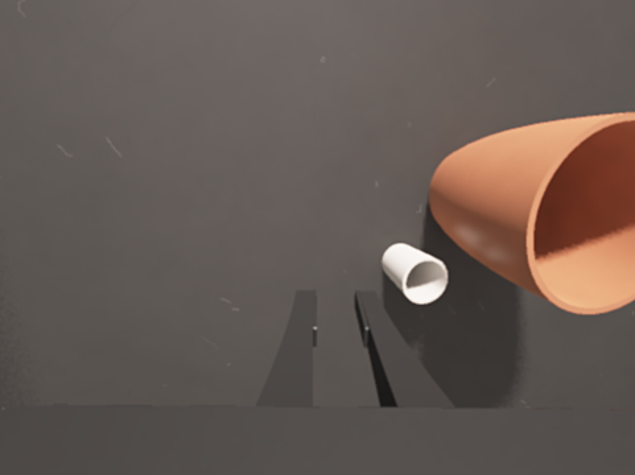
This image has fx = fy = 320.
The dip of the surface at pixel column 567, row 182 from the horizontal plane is 81°.
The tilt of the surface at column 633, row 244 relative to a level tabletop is 89°.
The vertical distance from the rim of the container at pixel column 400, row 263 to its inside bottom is 3.1 cm.
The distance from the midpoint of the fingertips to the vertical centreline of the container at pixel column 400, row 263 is 7.4 cm.
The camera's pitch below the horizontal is 71°.
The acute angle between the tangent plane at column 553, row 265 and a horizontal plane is 86°.
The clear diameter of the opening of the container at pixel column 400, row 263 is 2.7 cm.
